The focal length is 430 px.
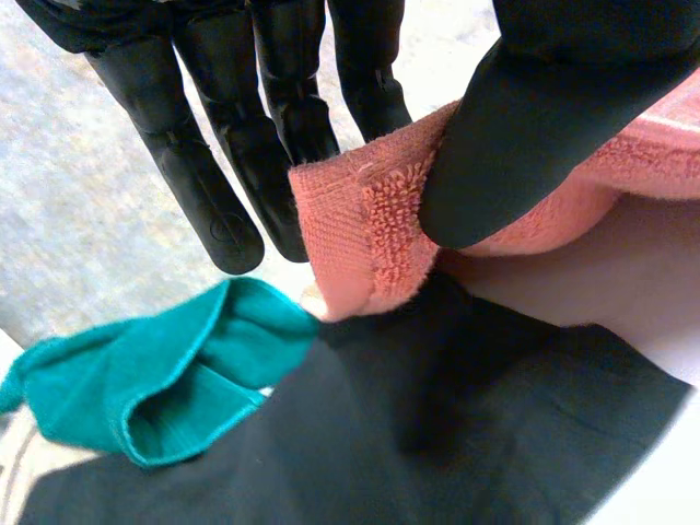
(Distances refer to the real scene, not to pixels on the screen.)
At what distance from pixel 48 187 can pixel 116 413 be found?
1.421 feet

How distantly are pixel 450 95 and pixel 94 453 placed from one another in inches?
30.27

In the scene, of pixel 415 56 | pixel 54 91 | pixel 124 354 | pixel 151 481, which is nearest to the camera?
pixel 151 481

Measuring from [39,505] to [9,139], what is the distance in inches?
19.49

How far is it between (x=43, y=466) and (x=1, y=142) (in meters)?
0.46

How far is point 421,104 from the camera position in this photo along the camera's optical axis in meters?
0.79

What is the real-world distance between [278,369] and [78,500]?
182 millimetres

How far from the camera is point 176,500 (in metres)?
0.28

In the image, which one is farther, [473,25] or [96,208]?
[473,25]

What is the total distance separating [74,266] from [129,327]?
0.888 feet

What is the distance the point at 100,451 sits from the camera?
0.37 m

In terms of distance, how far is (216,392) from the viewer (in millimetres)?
386

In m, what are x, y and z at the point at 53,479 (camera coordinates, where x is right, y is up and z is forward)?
(-0.241, -0.173, 0.344)

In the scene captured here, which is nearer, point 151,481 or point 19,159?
point 151,481

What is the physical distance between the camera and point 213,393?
38.7 centimetres

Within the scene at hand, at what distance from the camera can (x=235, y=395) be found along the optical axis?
37.5 cm

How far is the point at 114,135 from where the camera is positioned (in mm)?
624

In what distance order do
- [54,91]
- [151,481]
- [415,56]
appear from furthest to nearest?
[415,56] > [54,91] > [151,481]

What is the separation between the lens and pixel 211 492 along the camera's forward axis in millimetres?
273

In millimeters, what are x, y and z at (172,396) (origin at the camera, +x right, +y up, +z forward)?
(-166, -121, 396)

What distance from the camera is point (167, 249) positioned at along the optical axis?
68.1 centimetres

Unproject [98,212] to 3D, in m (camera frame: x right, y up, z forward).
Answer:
(-0.376, 0.080, 0.637)

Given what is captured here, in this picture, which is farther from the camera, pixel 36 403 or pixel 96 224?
pixel 96 224
